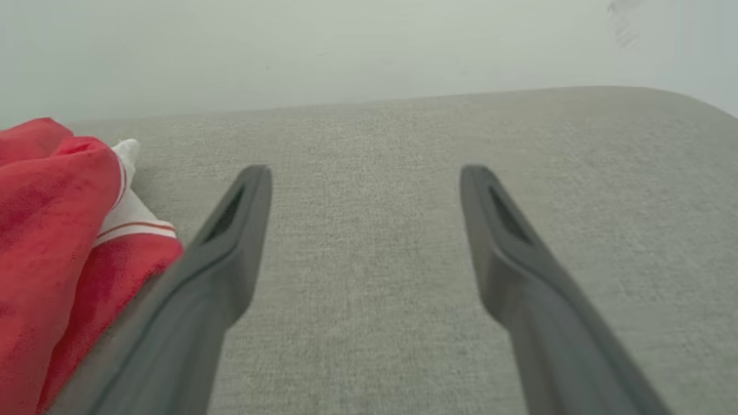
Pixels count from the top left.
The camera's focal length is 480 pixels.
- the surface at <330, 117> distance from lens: 15.0 inches
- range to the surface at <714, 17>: 22.0 inches
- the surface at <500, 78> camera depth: 23.4 inches
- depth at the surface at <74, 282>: 7.3 inches
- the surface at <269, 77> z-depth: 22.7 inches
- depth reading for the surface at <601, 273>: 9.3 inches
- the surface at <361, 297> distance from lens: 8.9 inches
